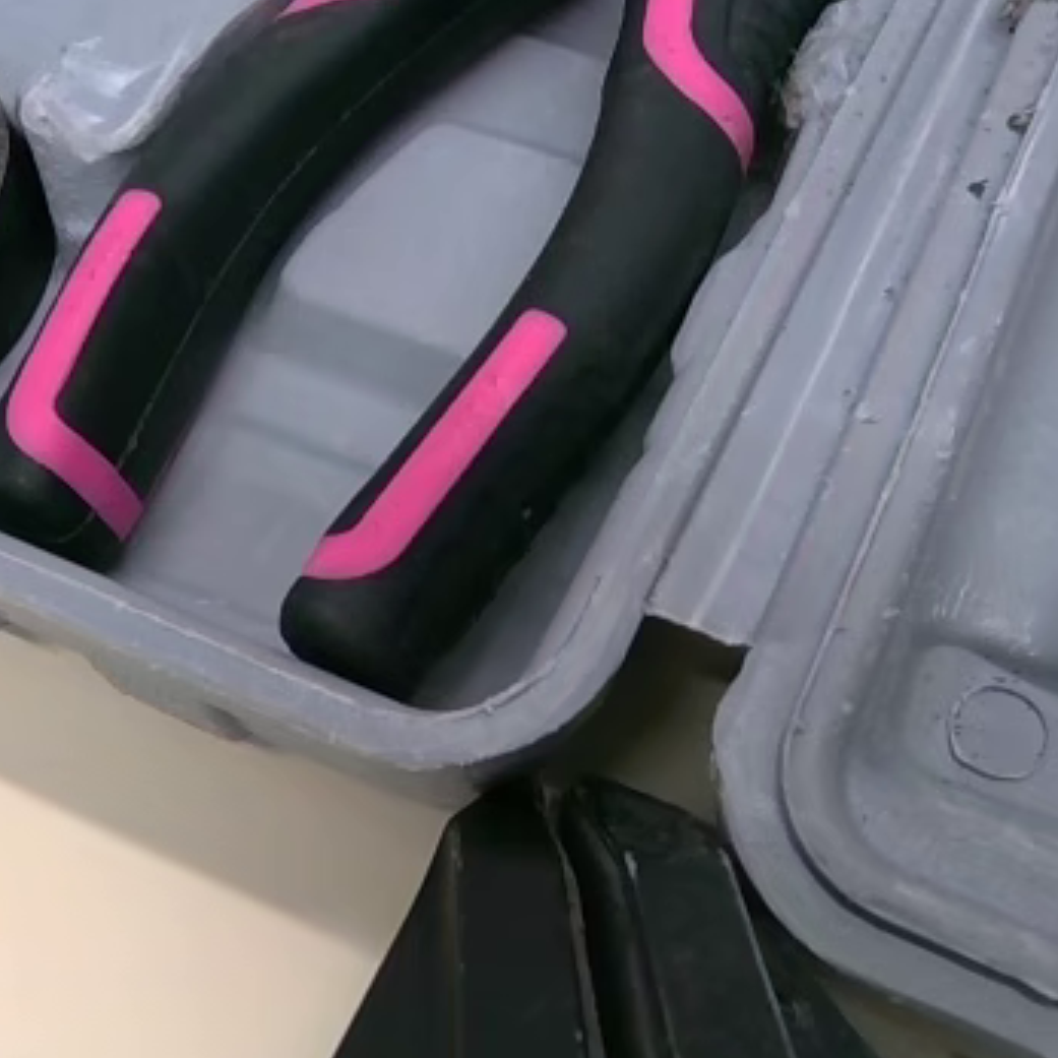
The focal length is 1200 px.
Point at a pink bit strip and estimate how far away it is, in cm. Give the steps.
Pixel: (376, 541)
Opposite edges: (334, 580), (559, 323)
Apparent span = √((559 - 334)² + (580 - 323)²) = 342 px
Actual span ≈ 2.6 cm
Depth = focal length × actual span / apparent span = 1200 × 2.6 / 342 = 9.1 cm
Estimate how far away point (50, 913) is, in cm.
10.3
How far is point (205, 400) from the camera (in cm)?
11.3
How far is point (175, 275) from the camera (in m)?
0.103
